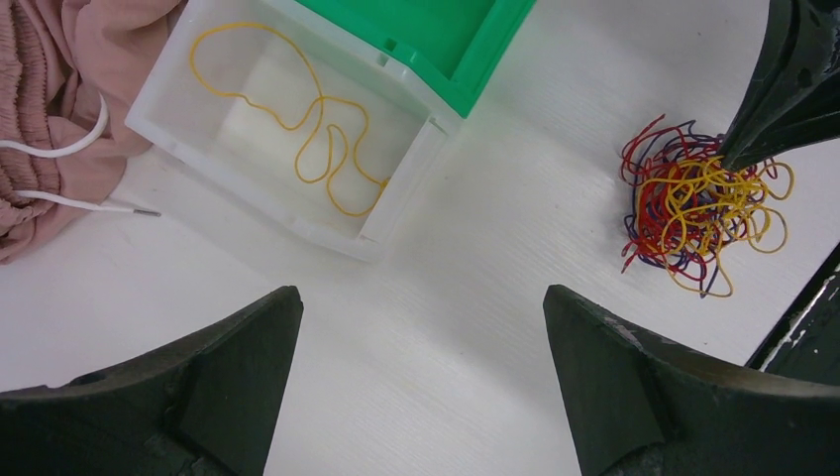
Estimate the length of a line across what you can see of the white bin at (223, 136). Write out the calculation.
Physical size ~ 17.7 cm
Opposite edges: (170, 38), (413, 188)
Size in the image = sqrt((413 - 170)**2 + (188 - 38)**2) = 286 px
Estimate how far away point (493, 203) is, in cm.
33.0
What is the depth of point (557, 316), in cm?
13.3
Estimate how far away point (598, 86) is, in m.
0.320
